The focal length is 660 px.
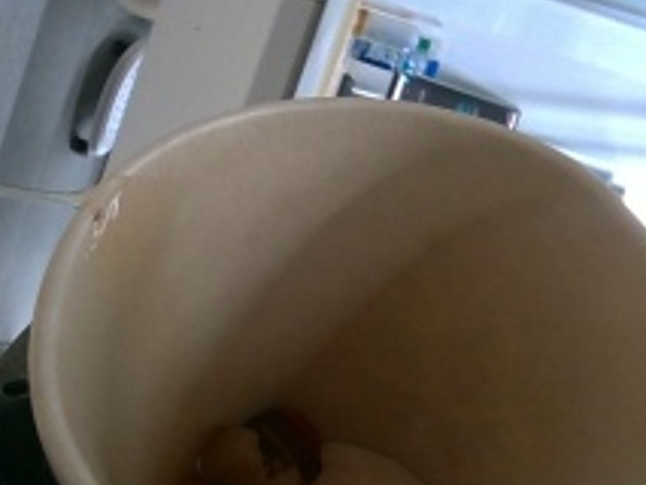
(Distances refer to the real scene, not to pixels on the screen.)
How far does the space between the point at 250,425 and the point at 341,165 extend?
6.8 centimetres

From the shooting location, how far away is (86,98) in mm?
1888

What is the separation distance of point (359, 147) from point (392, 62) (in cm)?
154.2

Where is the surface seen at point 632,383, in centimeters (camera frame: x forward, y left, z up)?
(8.2, -3.8, -1.7)

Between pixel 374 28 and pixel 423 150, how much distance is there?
58.01 inches

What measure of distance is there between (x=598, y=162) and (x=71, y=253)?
7.134ft

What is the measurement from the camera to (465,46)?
150.9 centimetres

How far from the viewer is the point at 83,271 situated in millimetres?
76

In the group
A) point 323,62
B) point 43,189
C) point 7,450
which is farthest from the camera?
point 43,189

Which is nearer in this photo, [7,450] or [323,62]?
[7,450]

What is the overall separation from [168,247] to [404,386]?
0.068 meters

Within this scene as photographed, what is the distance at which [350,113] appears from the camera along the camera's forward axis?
9.6 centimetres

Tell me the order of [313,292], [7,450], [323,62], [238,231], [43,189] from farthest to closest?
[43,189] > [323,62] > [313,292] > [238,231] > [7,450]

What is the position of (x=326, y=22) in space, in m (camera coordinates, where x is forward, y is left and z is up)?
(1.409, -0.003, 0.460)

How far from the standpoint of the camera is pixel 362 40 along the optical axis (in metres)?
1.542

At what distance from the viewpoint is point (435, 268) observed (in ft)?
0.383

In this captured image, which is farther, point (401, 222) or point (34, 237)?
point (34, 237)

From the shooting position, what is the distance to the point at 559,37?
54.68 inches

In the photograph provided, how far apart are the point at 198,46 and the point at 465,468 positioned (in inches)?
56.28

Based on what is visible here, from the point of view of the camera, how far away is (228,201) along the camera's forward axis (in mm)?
97

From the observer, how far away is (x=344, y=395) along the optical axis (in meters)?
0.149

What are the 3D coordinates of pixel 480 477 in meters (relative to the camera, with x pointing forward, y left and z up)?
(0.125, -0.030, -0.045)

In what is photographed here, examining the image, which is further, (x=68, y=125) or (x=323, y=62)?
(x=68, y=125)
